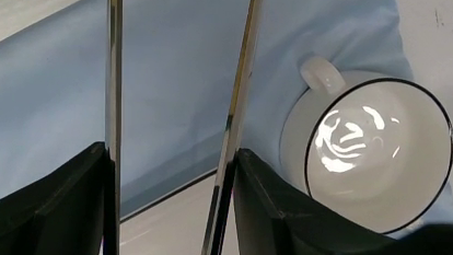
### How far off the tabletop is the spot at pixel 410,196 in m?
0.039 m.

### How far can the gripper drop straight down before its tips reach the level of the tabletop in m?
0.148 m.

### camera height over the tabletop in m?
0.291 m.

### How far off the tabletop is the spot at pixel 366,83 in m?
0.053 m.

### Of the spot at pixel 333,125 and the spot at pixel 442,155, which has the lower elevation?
The spot at pixel 333,125.

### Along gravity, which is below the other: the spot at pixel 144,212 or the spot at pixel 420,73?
The spot at pixel 420,73.

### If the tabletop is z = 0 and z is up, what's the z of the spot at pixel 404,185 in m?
0.032 m.

